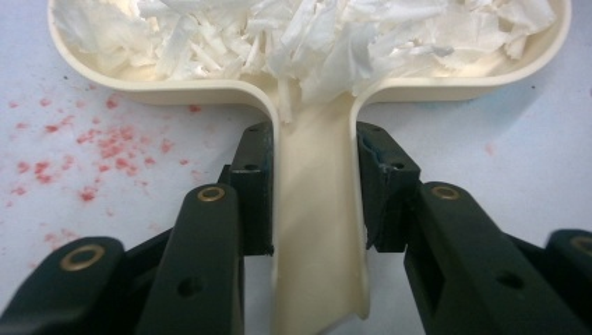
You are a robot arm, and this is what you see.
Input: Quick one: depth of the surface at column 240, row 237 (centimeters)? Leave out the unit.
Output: 6.6
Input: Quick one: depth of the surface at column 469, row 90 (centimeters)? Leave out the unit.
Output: 9.5
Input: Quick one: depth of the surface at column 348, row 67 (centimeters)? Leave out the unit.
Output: 8.8
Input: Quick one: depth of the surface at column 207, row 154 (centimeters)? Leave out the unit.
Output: 11.3
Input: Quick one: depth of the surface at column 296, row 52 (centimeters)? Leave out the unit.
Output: 9.0
